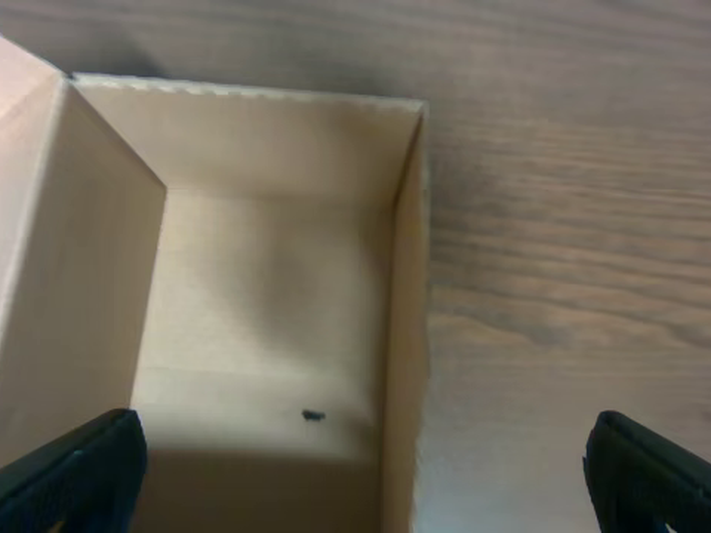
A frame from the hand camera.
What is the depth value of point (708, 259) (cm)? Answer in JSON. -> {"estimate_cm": 27.0}
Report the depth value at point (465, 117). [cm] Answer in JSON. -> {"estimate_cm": 28.7}
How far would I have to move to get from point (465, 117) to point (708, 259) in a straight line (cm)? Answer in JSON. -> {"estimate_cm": 16.1}
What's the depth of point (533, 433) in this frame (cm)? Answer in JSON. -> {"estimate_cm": 24.4}
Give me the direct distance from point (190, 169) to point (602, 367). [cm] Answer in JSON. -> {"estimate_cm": 23.7}
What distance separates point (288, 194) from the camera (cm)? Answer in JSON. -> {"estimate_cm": 26.3}
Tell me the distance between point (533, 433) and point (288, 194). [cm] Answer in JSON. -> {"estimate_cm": 17.9}
